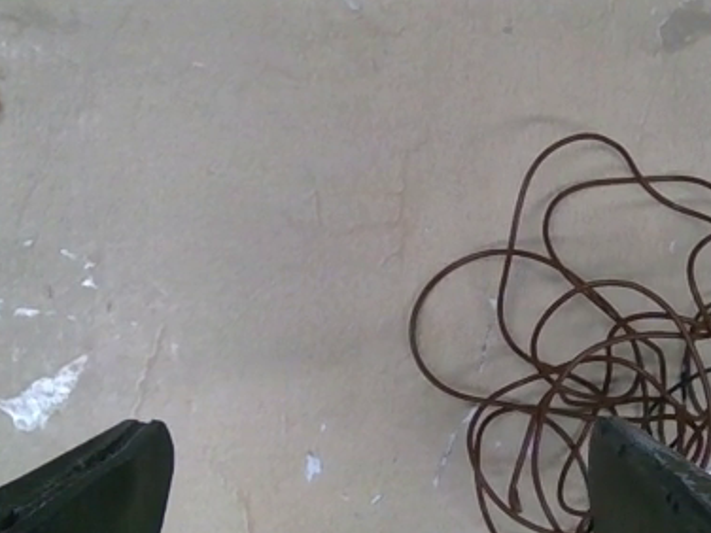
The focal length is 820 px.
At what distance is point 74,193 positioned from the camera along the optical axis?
0.263m

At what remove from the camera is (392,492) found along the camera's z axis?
25.8cm

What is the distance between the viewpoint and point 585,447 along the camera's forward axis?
0.261 metres

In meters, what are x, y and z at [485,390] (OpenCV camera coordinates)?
(0.043, 0.040, 0.261)

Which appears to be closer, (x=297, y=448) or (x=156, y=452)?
(x=156, y=452)

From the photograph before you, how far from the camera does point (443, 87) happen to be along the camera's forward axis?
268mm

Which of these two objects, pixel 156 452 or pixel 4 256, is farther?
pixel 4 256

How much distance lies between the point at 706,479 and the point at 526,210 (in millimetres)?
165

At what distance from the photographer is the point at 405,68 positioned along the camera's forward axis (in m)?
0.268

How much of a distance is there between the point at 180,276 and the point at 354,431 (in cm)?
7.4

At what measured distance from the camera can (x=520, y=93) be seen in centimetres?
26.8

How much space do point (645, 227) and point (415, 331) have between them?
0.085 m

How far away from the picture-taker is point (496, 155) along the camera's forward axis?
10.50 inches

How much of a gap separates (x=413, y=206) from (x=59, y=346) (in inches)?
4.70

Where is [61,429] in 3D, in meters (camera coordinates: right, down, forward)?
(-0.091, 0.051, 0.257)

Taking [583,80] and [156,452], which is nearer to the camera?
[156,452]

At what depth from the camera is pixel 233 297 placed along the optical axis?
0.858 ft

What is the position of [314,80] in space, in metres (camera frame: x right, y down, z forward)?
(-0.012, -0.060, 0.267)

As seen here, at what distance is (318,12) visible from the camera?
0.269 meters

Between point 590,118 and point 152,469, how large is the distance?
0.192 m

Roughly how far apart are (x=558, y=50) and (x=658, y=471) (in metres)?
0.192
